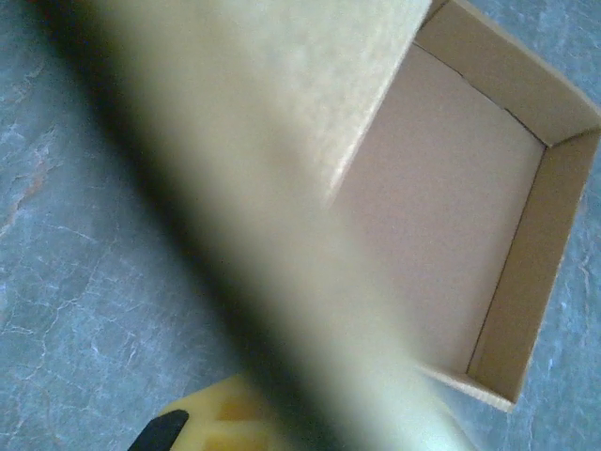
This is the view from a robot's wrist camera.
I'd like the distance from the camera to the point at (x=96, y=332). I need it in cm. 20.2 cm
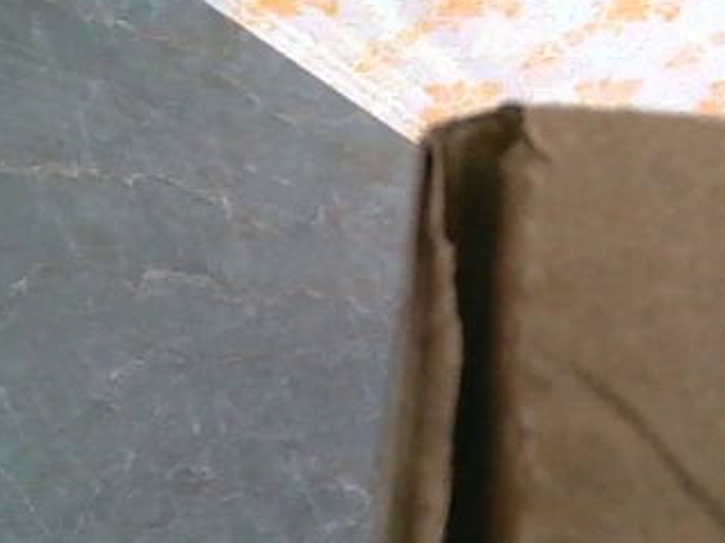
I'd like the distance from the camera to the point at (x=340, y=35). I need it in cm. 45.3 cm
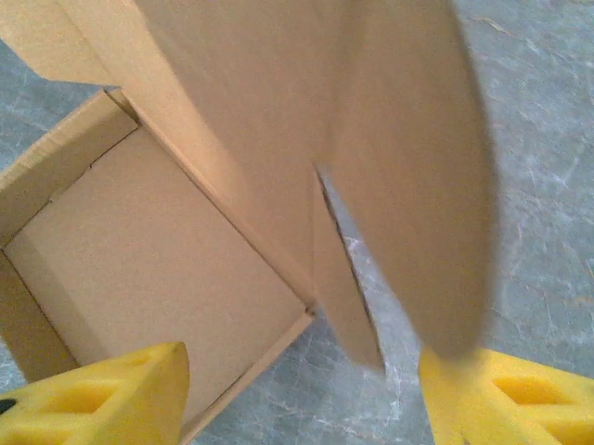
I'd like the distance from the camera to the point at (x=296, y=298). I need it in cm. 23.8 cm
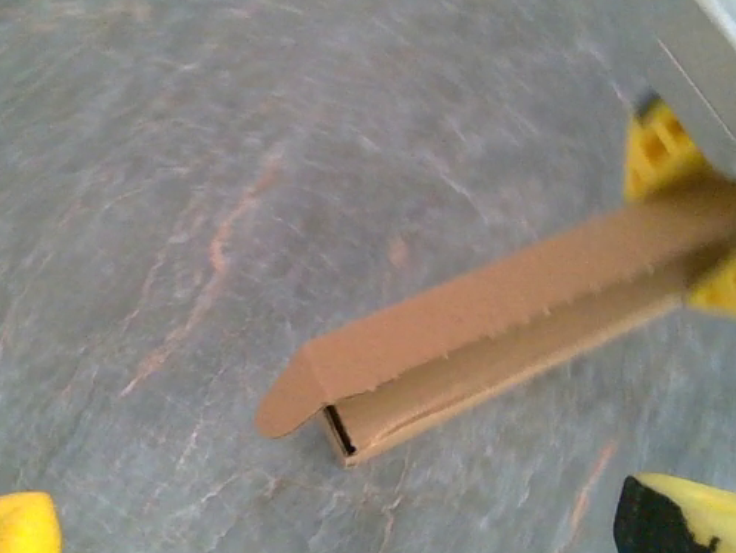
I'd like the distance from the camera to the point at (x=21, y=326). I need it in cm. 34.1 cm
